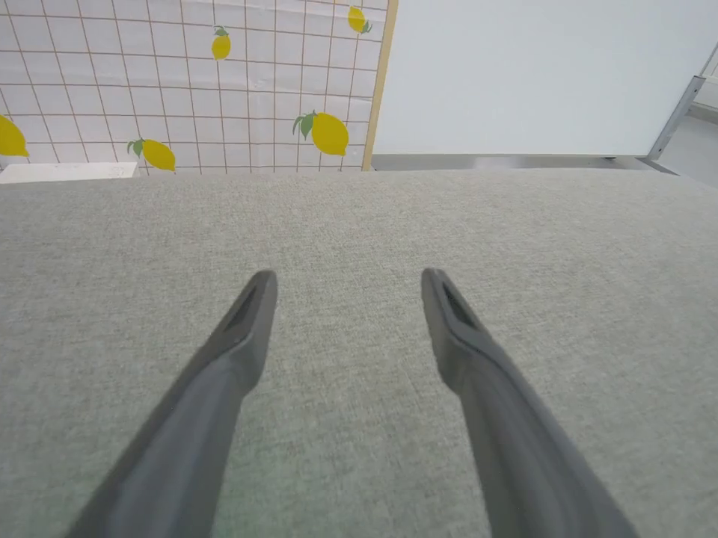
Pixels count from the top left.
Input: Which sits closer to the camera, the lemon-patterned wall at pixel (120, 83) or the spot at (550, 195), in this frame?
Options: the lemon-patterned wall at pixel (120, 83) | the spot at (550, 195)
Output: the spot at (550, 195)
Input: What distance separates the spot at (369, 307) from the camera?
Options: 0.167 m | 0.339 m | 0.082 m | 0.687 m
Output: 0.167 m
Input: Depth estimate for the spot at (618, 432), please.
Options: 0.581 m | 0.138 m | 0.283 m
Output: 0.138 m
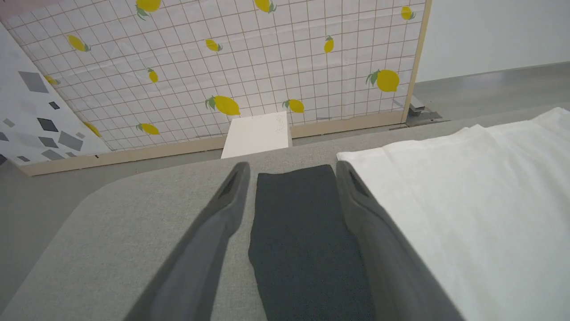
Input: Which sits closer to the camera, the spot at (250, 100) or the spot at (445, 252), in this frame?
Options: the spot at (445, 252) | the spot at (250, 100)
Output: the spot at (445, 252)
Input: What distance separates the box at pixel (258, 133) from the camera?
Options: 0.465 m | 0.744 m
Output: 0.744 m
Input: Depth estimate for the spot at (327, 150), please.
Options: 0.929 m | 0.326 m | 0.193 m | 0.551 m
Output: 0.326 m
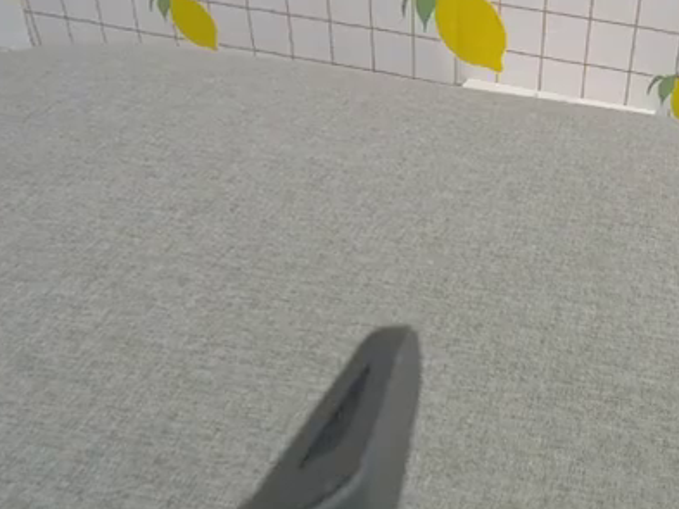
Input: Which sits closer to the camera, the spot at (139, 328) or the spot at (605, 90), in this frame?
Options: the spot at (139, 328) | the spot at (605, 90)
Output: the spot at (139, 328)
Input: What distance separates the spot at (667, 347) from the camera?
Options: 0.133 m | 0.472 m | 0.891 m | 0.250 m
Output: 0.250 m
Input: Depth estimate for the spot at (225, 451), please.
Options: 0.238 m | 0.164 m
Output: 0.238 m
